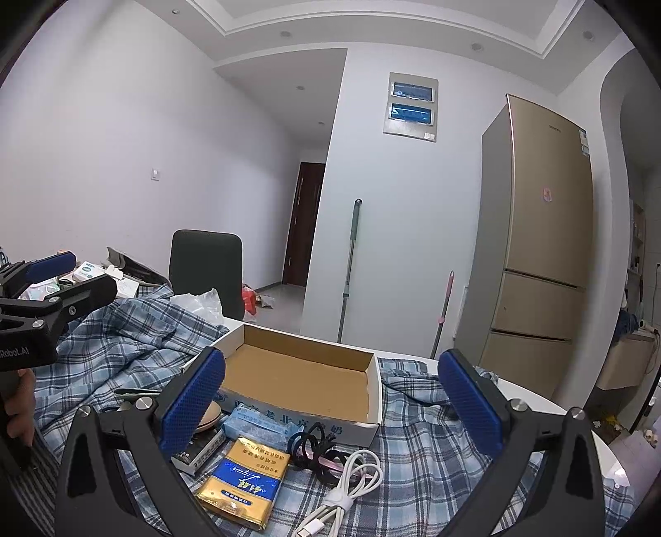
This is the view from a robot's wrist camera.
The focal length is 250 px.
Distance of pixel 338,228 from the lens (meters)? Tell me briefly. Somewhere near 1.47 m.
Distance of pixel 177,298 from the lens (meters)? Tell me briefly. Somewhere near 0.45 m.
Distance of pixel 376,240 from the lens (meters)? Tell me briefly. Somewhere near 1.43 m.
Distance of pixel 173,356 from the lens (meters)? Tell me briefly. Somewhere near 0.33 m.
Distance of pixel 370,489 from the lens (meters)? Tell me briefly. Somewhere near 0.16 m.
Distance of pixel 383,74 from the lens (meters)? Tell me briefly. Somewhere near 1.28 m.
